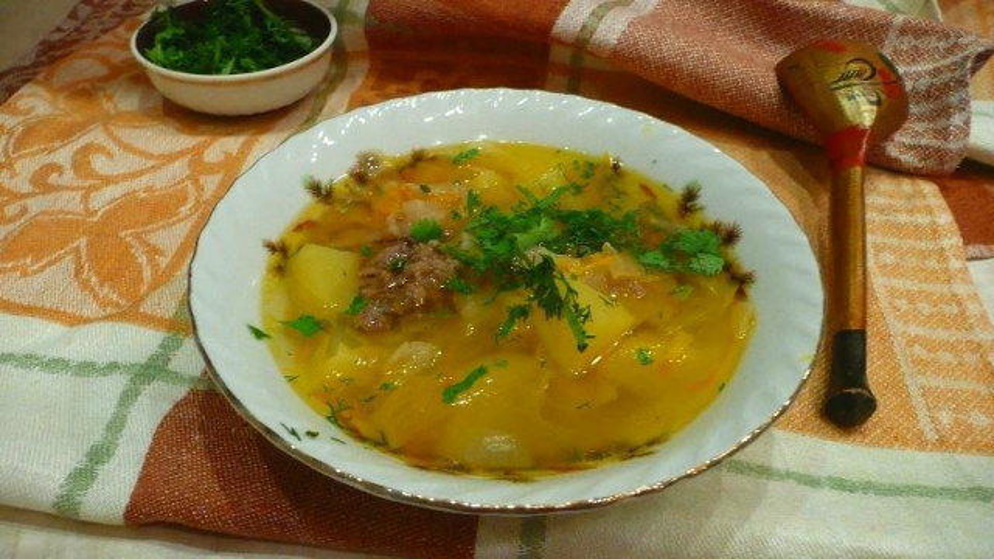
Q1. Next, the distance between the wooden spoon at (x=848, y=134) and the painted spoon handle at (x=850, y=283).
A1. 9.4 centimetres or so.

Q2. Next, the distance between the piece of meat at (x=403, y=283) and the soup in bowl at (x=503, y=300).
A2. 3.5 centimetres or so.

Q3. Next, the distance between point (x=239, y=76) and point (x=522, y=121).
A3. 12.8 centimetres or so.

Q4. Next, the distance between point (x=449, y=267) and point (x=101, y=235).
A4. 15.2 centimetres or so.

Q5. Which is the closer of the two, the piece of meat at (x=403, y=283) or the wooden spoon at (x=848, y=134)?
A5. The nearer one is the piece of meat.

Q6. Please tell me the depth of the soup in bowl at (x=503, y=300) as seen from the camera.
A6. Approximately 35.5 centimetres.

